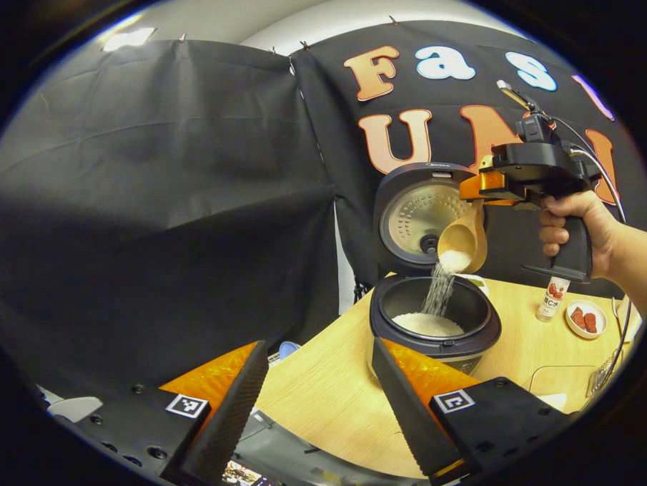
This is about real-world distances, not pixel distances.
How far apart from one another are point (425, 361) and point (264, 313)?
2.877 feet

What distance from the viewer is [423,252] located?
0.430 meters

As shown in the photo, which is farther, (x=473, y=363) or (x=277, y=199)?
(x=277, y=199)

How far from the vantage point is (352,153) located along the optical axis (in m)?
1.055

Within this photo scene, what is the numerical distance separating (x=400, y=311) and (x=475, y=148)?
66.3cm

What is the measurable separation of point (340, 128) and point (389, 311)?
1.024m

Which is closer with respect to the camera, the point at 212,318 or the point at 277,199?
the point at 212,318

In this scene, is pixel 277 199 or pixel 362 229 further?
pixel 362 229

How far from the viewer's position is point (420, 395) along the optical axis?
7.1 centimetres

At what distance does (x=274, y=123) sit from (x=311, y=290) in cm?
92.7

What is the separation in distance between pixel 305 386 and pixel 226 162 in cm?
76.6

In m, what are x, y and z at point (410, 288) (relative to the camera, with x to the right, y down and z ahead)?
(0.179, 0.104, 0.434)

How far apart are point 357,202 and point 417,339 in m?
0.942

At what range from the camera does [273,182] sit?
33.54 inches

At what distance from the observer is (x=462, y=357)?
0.231 m

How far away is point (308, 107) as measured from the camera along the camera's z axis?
1040 millimetres

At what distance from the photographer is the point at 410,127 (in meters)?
0.755

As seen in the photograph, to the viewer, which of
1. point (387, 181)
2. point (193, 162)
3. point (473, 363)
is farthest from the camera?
point (193, 162)

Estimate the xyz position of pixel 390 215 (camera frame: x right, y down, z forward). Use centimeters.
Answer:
(12.2, -5.8, 39.9)

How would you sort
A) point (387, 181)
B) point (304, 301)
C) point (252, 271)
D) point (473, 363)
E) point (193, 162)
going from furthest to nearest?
point (304, 301)
point (252, 271)
point (193, 162)
point (387, 181)
point (473, 363)

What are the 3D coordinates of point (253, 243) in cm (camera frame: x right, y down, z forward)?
(-25.1, 0.2, 79.1)

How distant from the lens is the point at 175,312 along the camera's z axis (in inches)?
22.60

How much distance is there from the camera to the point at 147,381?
46.6cm
